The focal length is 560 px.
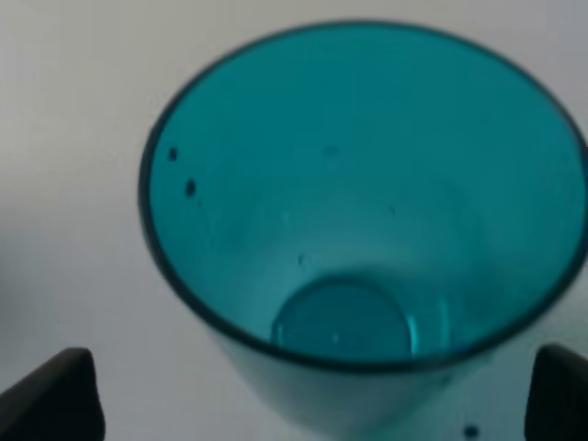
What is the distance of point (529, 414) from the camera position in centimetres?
11.9

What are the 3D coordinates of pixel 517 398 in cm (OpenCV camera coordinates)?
(6.8, 5.4, 17.3)

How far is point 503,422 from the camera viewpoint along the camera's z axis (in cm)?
16.9

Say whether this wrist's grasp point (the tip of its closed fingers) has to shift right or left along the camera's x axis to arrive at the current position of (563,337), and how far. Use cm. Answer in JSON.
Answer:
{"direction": "right", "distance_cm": 8.4}

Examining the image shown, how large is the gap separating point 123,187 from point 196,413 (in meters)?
0.09

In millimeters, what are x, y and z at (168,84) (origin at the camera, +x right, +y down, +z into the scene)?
(-54, -58, 238)

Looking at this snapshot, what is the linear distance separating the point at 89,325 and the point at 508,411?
134mm

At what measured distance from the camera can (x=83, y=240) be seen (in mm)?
200

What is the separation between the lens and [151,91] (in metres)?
0.23

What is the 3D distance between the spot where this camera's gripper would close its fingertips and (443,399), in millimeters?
74

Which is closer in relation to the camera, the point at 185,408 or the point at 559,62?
the point at 185,408

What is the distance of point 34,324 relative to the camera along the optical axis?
185 mm

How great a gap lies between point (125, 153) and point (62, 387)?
0.435ft

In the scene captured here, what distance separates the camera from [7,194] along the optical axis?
21.0cm

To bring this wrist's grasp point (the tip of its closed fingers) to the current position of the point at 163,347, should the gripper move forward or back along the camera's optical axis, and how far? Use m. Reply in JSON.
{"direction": "forward", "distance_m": 0.060}

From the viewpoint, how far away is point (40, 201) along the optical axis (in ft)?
0.68

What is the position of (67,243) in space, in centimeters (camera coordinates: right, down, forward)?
(-8.1, 0.8, 19.9)

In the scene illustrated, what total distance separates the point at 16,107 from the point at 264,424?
16.2 centimetres

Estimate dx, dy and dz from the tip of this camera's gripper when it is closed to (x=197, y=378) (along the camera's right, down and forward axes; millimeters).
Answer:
(-33, 19, 55)

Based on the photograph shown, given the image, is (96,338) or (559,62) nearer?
(96,338)

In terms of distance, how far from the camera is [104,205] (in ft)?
0.68

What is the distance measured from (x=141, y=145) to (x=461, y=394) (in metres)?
0.15

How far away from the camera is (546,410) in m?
0.11
